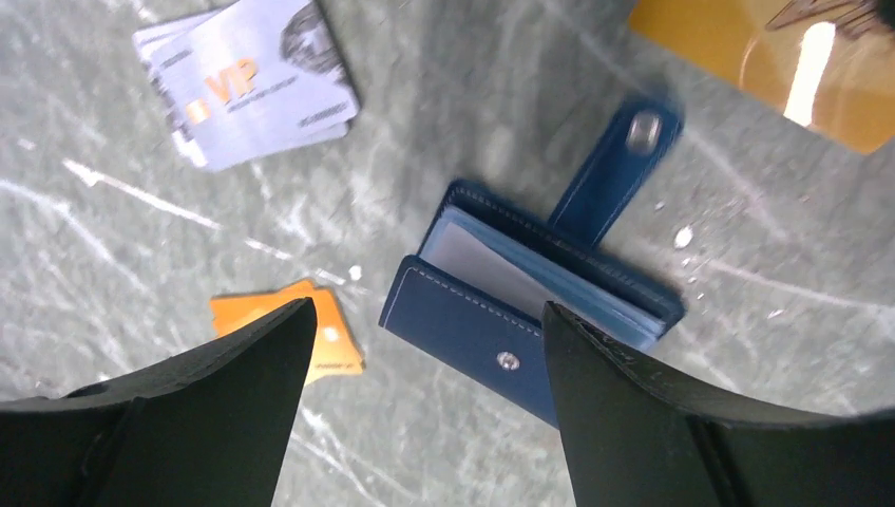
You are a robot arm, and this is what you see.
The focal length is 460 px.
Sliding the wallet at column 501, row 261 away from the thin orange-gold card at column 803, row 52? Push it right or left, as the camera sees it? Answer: left
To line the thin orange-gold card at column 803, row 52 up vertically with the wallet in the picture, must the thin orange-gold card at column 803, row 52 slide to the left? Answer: yes
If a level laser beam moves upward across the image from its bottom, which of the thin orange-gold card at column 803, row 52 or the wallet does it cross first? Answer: the wallet
